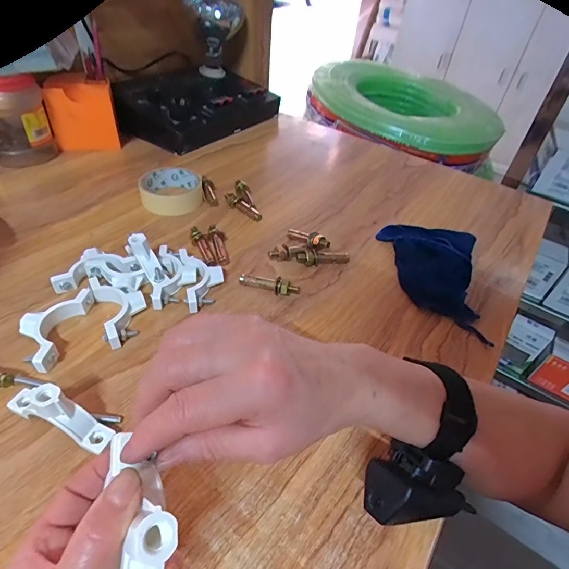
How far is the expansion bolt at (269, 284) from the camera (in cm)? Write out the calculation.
Opposite edges: (239, 283), (300, 287)
True size ~ 6.7 cm
Apparent size = sqrt((300 - 239)**2 + (287 - 283)**2) = 61 px
Focal length ~ 370 px
Depth = focal length * true size / apparent size = 370 * 6.7 / 61 = 40.6 cm
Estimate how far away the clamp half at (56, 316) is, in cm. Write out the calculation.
Opposite edges: (20, 333), (94, 300)
True size ~ 7.5 cm
Apparent size = sqrt((94 - 20)**2 + (333 - 300)**2) = 81 px
Depth = focal length * true size / apparent size = 370 * 7.5 / 81 = 34.3 cm
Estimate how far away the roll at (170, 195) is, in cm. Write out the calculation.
Opposite edges: (139, 191), (203, 192)
True size ~ 9.1 cm
Apparent size = sqrt((203 - 139)**2 + (192 - 191)**2) = 64 px
Depth = focal length * true size / apparent size = 370 * 9.1 / 64 = 52.6 cm
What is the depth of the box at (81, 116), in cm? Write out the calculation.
Opposite edges: (45, 109), (114, 109)
True size ~ 11.3 cm
Apparent size = 114 - 45 = 69 px
Depth = focal length * true size / apparent size = 370 * 11.3 / 69 = 60.6 cm
